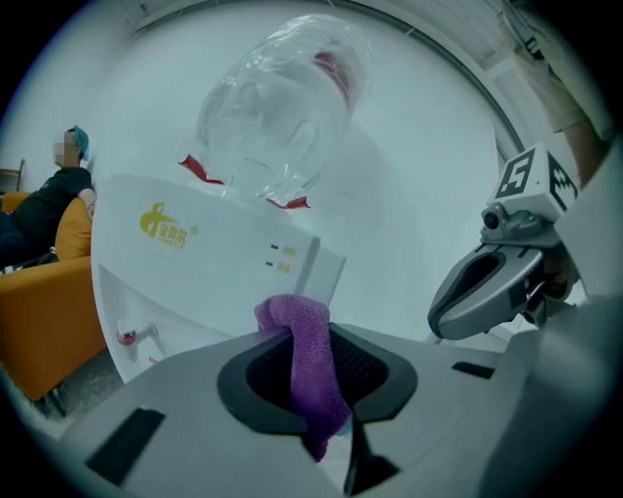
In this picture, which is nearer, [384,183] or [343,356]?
[343,356]

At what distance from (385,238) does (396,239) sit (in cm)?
4.9

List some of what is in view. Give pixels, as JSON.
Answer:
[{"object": "cloth", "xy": [310, 355]}, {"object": "orange sofa", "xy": [39, 322]}, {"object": "dispenser", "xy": [205, 277]}, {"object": "tap", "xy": [139, 336]}, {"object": "person", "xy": [49, 199]}, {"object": "clear bottle", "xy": [277, 108]}]

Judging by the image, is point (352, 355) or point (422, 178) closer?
point (352, 355)

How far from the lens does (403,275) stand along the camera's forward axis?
53.1cm

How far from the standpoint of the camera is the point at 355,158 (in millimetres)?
450

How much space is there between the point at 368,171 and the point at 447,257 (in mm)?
535

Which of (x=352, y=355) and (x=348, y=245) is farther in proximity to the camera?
(x=348, y=245)

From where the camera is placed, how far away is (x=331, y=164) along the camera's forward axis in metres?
0.45

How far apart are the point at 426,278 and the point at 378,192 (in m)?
0.43

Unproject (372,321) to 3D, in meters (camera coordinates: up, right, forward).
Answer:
(-0.290, 0.249, 0.544)

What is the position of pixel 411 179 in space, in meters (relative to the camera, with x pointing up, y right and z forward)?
(0.282, 0.391, 0.478)

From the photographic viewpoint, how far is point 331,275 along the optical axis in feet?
1.63

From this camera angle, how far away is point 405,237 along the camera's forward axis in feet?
1.67

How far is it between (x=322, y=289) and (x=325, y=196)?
1.024 feet

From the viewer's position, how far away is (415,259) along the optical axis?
1.726 feet

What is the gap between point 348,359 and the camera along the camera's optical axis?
78 mm

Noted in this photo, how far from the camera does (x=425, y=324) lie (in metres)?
0.58
